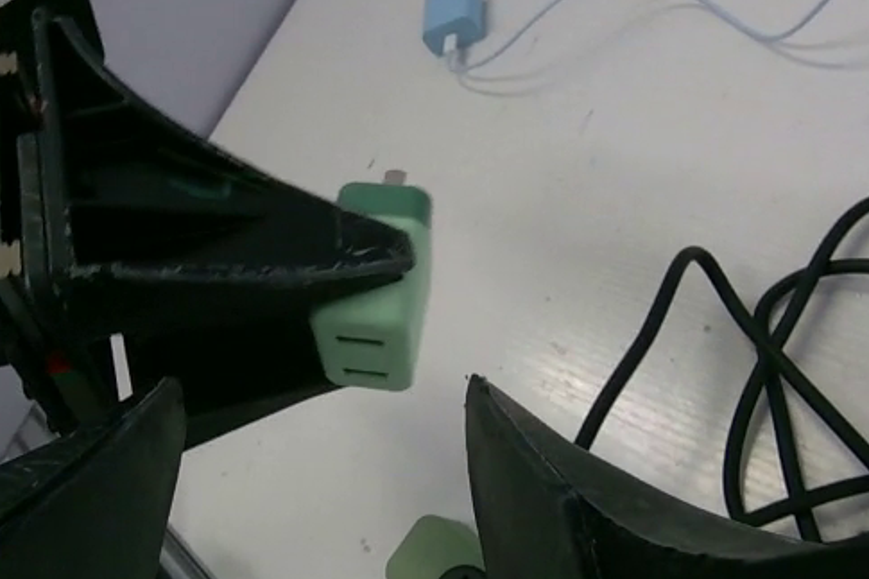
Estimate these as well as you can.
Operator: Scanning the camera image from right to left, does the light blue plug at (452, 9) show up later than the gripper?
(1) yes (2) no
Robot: 2
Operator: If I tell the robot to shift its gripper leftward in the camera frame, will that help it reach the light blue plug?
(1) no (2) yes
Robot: 1
